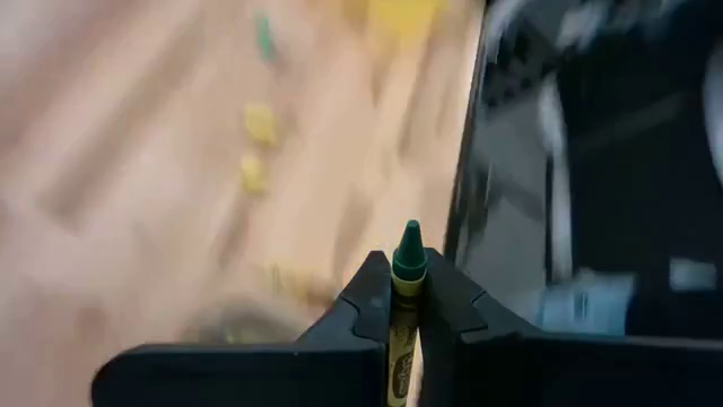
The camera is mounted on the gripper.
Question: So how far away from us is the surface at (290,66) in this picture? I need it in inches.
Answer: Approx. 15.0 in

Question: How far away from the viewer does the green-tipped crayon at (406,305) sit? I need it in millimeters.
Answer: Approx. 89 mm

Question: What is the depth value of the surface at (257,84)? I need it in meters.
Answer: Approx. 0.353 m

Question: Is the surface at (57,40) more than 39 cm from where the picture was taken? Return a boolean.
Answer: False

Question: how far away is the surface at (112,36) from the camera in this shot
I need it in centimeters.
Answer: Approx. 29.0 cm

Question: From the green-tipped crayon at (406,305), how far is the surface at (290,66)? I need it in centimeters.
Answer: Approx. 35.1 cm

